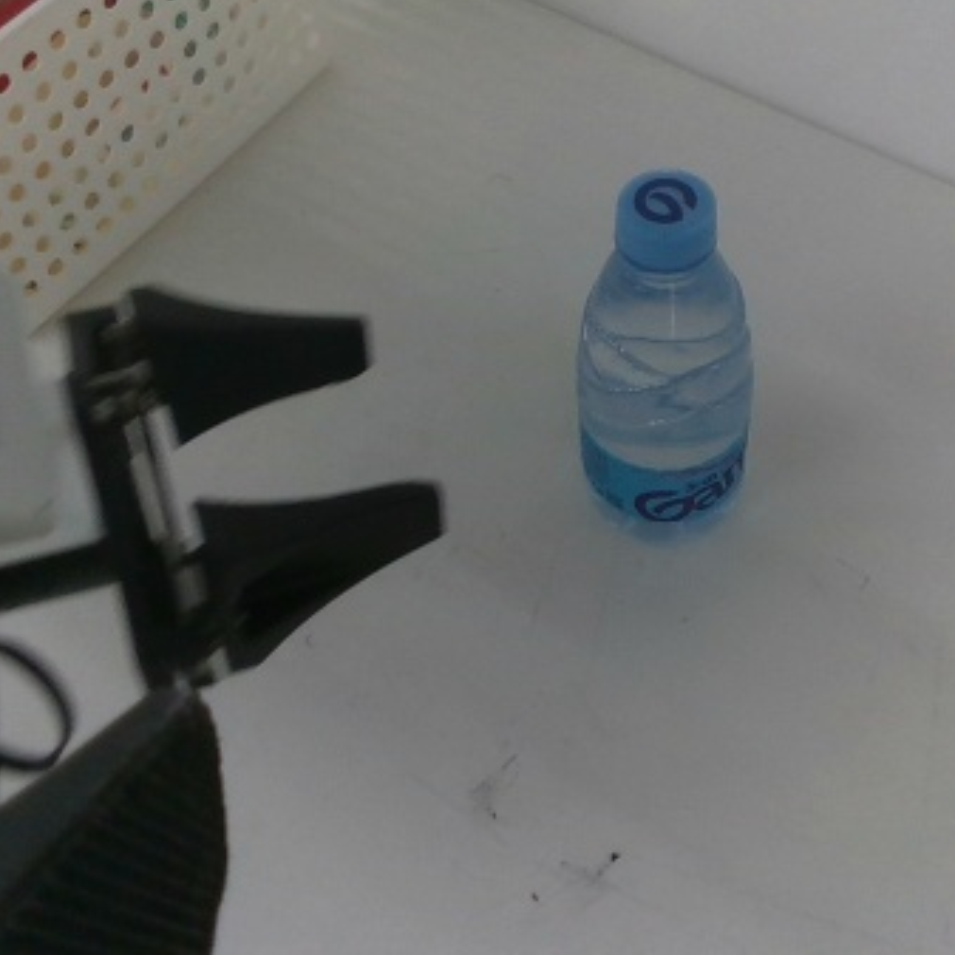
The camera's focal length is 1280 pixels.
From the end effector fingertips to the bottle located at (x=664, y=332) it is 0.312 meters.
